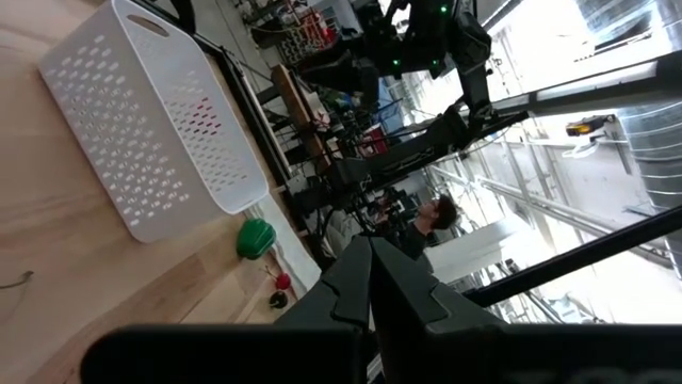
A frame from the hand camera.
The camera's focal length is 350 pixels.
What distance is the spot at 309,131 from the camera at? I'd estimate 1782mm.
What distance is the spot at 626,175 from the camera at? I'd estimate 2996mm.
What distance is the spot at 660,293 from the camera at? I'd estimate 2968mm.
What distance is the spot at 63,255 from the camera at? I'd estimate 221mm.
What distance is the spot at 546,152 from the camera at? I'd estimate 3987mm.
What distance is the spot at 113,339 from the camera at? I'd estimate 33mm.
